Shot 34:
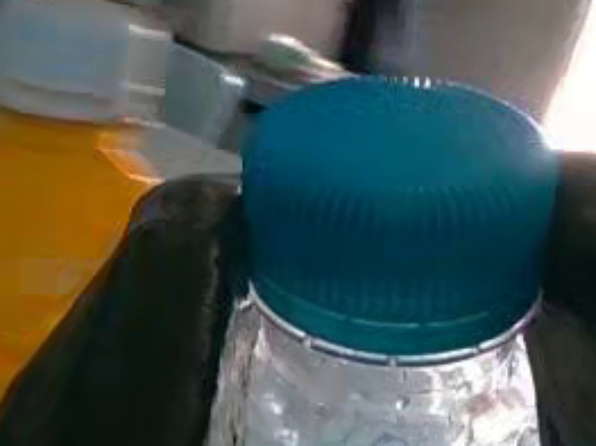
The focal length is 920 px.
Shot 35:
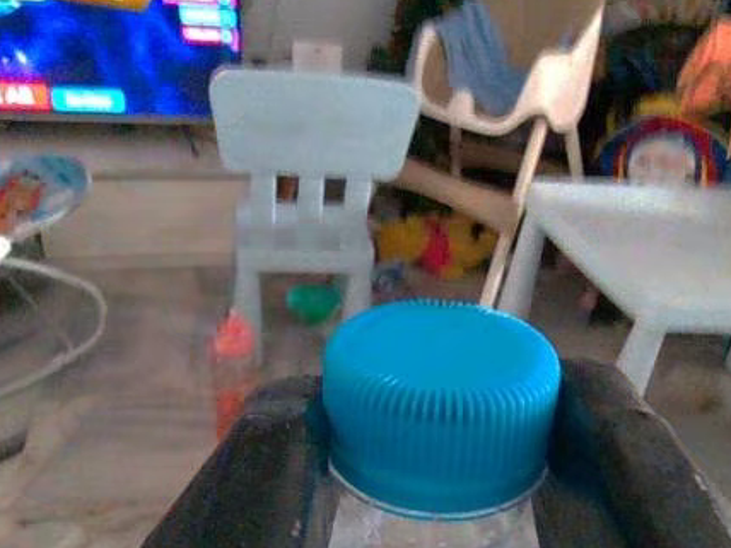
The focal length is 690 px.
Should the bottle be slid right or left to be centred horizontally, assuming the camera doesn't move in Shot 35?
right
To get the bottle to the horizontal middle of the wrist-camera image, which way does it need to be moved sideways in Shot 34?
left
